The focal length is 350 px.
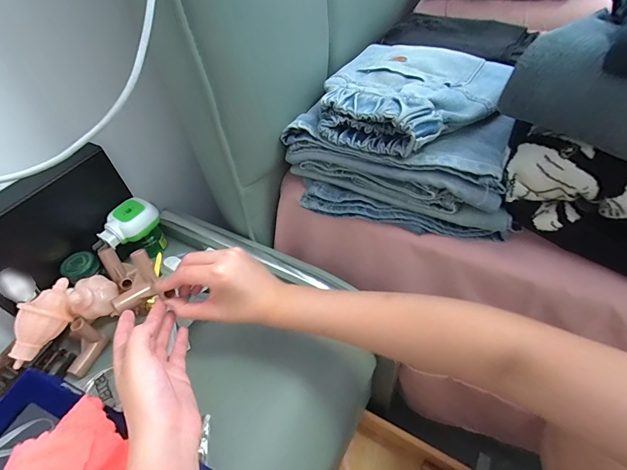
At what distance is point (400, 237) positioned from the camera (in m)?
0.411

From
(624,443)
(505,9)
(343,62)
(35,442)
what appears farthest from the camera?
(505,9)

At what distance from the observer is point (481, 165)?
1.081 ft

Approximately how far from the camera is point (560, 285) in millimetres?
350

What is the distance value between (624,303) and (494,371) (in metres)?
0.179

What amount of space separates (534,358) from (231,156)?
34.5 centimetres

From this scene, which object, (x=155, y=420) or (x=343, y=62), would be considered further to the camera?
(x=343, y=62)

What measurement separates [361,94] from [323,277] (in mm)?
228

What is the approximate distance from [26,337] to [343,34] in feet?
1.783

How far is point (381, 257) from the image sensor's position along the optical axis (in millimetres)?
442

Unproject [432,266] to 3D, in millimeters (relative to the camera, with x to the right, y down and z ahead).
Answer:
(140, 37, 411)

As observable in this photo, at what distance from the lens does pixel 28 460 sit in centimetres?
27.9

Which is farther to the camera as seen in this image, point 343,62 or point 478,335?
point 343,62

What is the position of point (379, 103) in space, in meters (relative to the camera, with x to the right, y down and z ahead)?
(0.068, -0.136, 0.361)

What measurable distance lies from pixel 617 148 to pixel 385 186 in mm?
195

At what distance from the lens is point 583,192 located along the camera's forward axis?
0.303m

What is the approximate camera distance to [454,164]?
32.9 cm

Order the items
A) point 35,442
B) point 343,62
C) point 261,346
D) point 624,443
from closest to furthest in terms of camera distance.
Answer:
1. point 624,443
2. point 35,442
3. point 261,346
4. point 343,62

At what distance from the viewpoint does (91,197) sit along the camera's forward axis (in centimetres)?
47.2

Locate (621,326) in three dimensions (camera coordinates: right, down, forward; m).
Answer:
(0.301, 0.090, 0.340)

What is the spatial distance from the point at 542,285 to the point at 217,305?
330 millimetres

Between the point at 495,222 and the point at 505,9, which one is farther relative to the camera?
the point at 505,9

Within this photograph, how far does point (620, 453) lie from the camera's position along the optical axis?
21.1 centimetres
